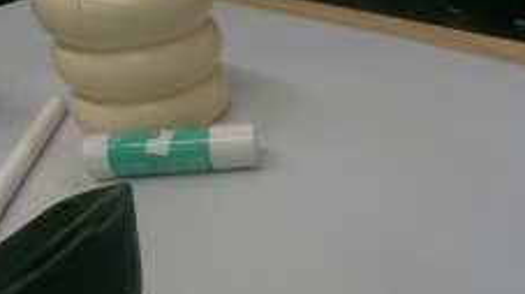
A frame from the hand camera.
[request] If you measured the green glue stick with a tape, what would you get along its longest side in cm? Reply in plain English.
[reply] 9.6 centimeters, roughly.
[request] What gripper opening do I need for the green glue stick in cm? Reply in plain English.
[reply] Best guess: 2.3 centimeters.
